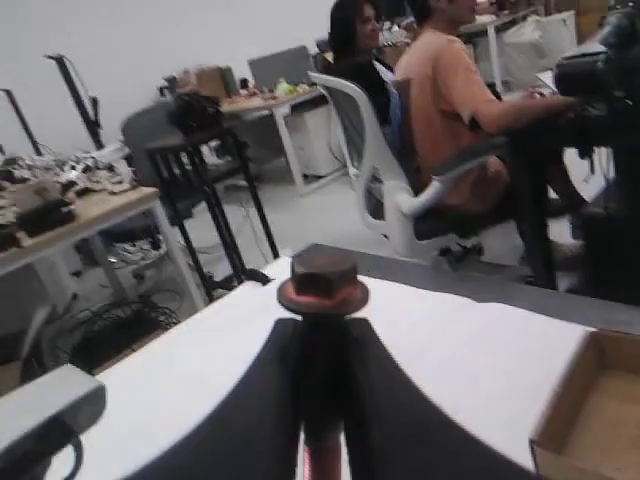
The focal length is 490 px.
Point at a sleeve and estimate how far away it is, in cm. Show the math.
Location: (461, 84)
Edges: (441, 93), (477, 71)
Apparent size = √((477 − 441)² + (93 − 71)²) = 42 px
Real size ≈ 11.6 cm
Depth = focal length × real size / apparent size = 490 × 11.6 / 42 = 135.3 cm
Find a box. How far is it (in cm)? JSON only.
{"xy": [585, 439], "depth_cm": 41.3}
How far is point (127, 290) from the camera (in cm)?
297.4
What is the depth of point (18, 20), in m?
3.17
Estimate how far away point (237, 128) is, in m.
2.34
